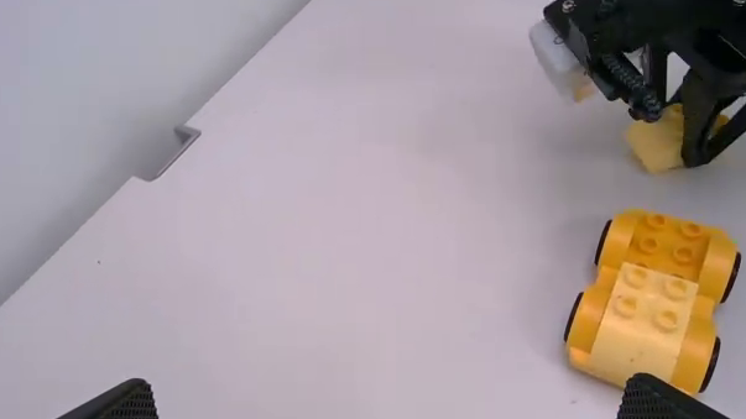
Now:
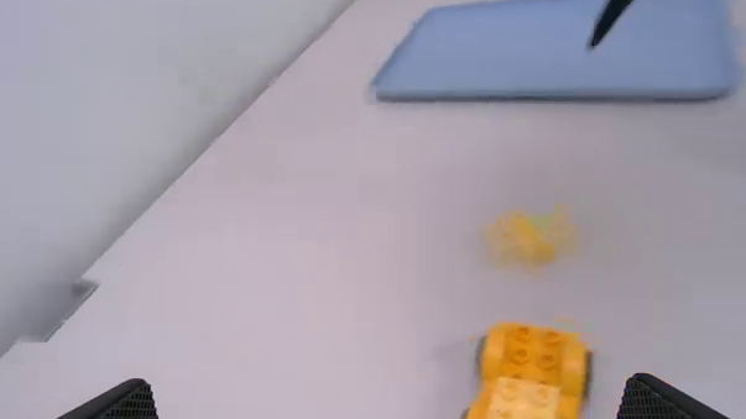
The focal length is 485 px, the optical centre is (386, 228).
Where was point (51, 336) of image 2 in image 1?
[157, 177]
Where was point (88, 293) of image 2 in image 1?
[191, 140]
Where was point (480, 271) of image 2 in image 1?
[609, 152]
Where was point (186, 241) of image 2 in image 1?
[287, 95]
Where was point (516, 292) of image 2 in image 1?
[650, 179]
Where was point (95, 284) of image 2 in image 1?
[198, 132]
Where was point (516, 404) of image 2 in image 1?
[644, 293]
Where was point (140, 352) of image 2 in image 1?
[240, 198]
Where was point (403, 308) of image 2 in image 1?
[515, 183]
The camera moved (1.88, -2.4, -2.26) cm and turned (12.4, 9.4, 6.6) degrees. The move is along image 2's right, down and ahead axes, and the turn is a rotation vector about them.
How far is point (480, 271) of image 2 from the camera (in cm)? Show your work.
In image 1: (609, 152)
Lens distortion: small
Corrected for the turn = (609, 152) rotated by (-12.4, -9.4, -6.6) degrees = (513, 240)
Disparity in x = 513 − 480 = 33 px
Pixels from centre = 513 − 386 = 127 px
Depth = (focal length × move right − pixels from centre × move ahead) ÷ disparity = (485 × 1.88 − 127 × (-2.26)) ÷ 33 = (911.8 − (-287.02)) ÷ 33 = 1198.82 ÷ 33 = 36.3 cm
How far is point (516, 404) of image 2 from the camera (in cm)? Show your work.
In image 1: (644, 293)
Lens distortion: small
Corrected for the turn = (644, 293) rotated by (-12.4, -9.4, -6.6) degrees = (570, 370)
Disparity in x = 570 − 516 = 54 px
Pixels from centre = 570 − 386 = 184 px
Depth = (focal length × move right − pixels from centre × move ahead) ÷ disparity = (485 × 1.88 − 184 × (-2.26)) ÷ 54 = (911.8 − (-415.84)) ÷ 54 = 1327.64 ÷ 54 = 24.6 cm
